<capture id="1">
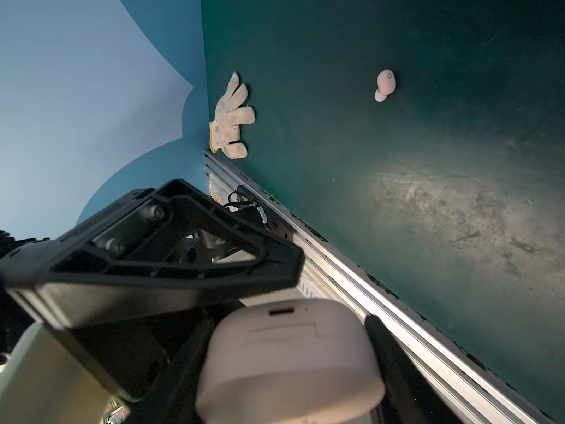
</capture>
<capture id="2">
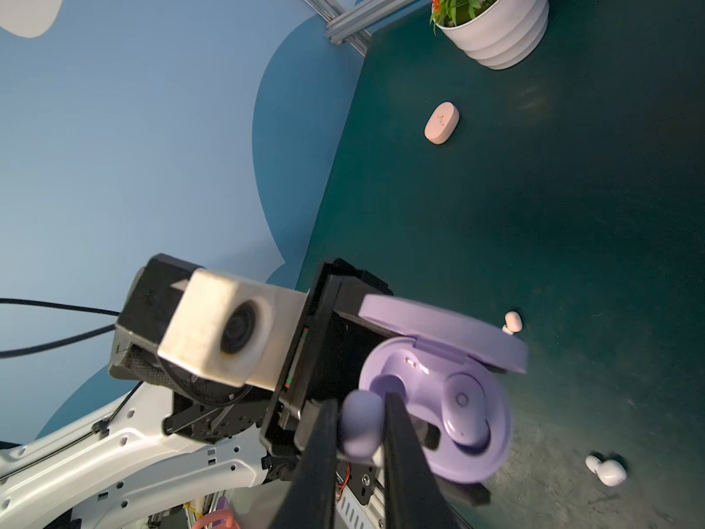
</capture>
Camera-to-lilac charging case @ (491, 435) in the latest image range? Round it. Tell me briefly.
Roughly 10 cm.
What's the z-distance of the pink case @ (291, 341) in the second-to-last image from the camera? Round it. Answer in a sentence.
The camera is 7 cm from the pink case @ (291, 341) in the second-to-last image.
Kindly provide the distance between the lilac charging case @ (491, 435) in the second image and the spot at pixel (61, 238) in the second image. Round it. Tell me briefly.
About 66 cm apart.
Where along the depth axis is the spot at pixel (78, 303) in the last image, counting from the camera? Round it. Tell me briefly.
Depth: 52 cm.
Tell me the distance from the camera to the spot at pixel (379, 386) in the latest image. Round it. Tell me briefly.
Looks like 12 cm.
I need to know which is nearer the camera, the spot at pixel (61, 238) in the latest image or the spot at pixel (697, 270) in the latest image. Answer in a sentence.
Pretty sure it's the spot at pixel (697, 270) in the latest image.
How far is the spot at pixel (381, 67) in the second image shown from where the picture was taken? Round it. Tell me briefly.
Depth: 64 cm.
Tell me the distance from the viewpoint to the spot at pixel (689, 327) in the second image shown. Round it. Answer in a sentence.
It's 26 cm away.
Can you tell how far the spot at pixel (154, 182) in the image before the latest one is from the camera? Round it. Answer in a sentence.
I'd say 66 cm.
